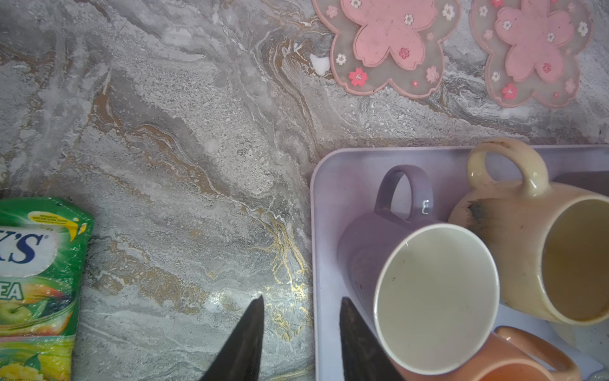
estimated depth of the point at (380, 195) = 0.188 metres
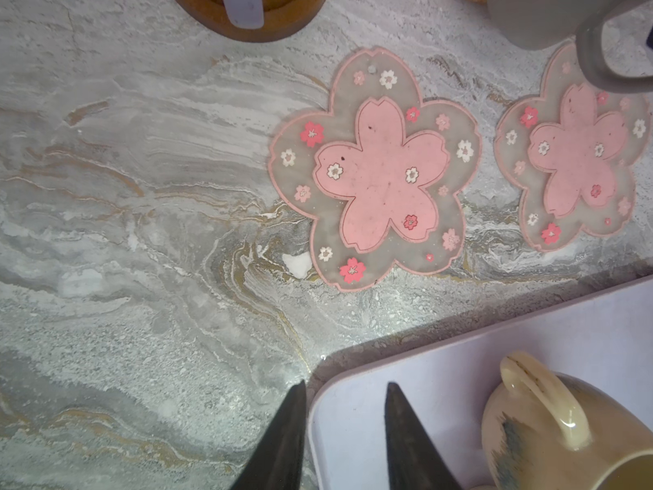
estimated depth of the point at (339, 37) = 0.178 metres
